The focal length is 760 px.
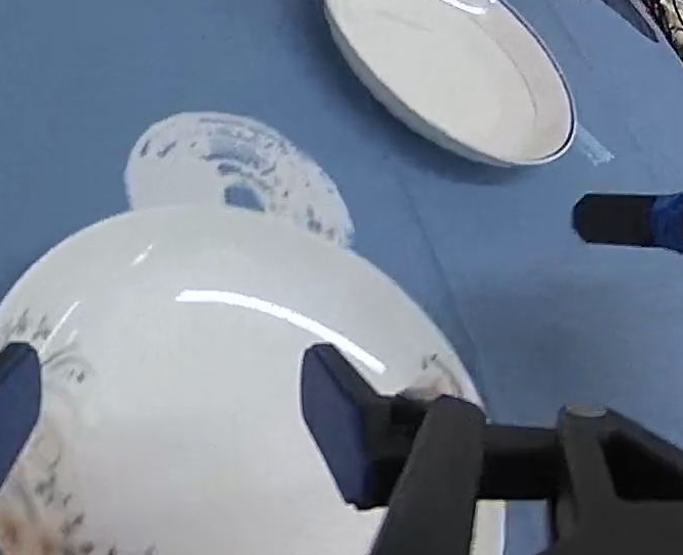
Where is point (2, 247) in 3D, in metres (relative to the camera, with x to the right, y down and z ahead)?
(-0.121, -0.009, 0.254)

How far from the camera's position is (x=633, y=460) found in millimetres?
93

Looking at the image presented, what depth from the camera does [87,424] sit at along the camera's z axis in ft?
0.768

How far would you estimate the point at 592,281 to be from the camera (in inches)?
16.66

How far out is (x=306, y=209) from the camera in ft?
1.111

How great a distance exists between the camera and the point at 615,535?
71 millimetres

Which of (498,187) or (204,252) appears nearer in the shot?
(204,252)

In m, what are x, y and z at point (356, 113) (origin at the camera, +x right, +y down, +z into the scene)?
(0.009, -0.085, 0.392)

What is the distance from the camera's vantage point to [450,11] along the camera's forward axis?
1.569ft

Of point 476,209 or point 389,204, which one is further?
point 476,209

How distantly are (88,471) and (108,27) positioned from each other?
214 mm

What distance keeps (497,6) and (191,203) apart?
287mm

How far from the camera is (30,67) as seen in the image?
0.300 metres

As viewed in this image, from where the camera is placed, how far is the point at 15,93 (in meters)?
0.289

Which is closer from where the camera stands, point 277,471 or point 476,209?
point 277,471

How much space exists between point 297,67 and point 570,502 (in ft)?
1.106

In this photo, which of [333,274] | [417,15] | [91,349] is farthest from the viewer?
[417,15]

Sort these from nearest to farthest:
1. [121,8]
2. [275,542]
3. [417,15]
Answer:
[275,542] < [121,8] < [417,15]

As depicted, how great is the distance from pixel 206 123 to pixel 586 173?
268mm

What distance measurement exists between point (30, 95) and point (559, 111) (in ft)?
1.026

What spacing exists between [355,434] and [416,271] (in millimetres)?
242

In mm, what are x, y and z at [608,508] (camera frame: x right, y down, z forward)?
(30, 25, 77)

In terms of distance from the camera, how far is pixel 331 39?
1.370ft
